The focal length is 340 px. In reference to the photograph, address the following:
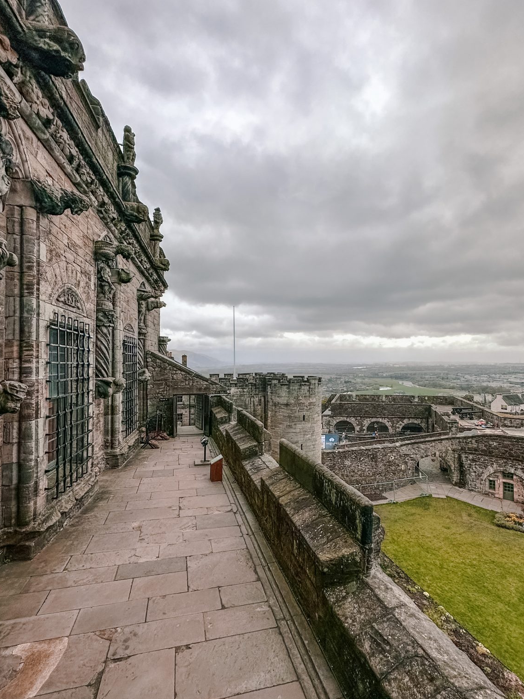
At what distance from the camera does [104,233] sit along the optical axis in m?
8.91

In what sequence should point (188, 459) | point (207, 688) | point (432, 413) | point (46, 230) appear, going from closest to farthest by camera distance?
1. point (207, 688)
2. point (46, 230)
3. point (188, 459)
4. point (432, 413)

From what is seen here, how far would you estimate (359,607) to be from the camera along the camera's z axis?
2663 mm

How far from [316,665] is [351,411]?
3406cm

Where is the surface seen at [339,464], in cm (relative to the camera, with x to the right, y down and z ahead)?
(490, 721, 2100)

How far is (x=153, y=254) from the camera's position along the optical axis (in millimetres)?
17177

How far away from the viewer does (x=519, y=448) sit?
19.6m

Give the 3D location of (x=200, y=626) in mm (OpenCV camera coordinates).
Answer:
(-590, 2735, 3392)

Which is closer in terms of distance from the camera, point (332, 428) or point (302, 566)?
point (302, 566)

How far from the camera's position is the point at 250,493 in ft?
19.9

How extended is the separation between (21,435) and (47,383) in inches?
37.5

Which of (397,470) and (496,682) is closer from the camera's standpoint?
(496,682)

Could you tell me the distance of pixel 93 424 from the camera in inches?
308

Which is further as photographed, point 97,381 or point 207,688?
point 97,381

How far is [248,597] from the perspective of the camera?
3.78 metres

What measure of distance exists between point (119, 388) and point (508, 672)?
10.7m

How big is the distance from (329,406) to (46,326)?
33.3 m

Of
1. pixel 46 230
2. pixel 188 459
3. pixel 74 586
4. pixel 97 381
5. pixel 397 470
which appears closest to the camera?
pixel 74 586

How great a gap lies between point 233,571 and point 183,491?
128 inches

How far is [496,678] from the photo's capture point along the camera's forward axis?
6.57 meters

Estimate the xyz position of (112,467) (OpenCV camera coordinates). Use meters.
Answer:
(-3.95, 3.18, 9.45)

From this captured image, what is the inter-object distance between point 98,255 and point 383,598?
8.16 m

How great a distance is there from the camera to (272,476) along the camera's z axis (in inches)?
196
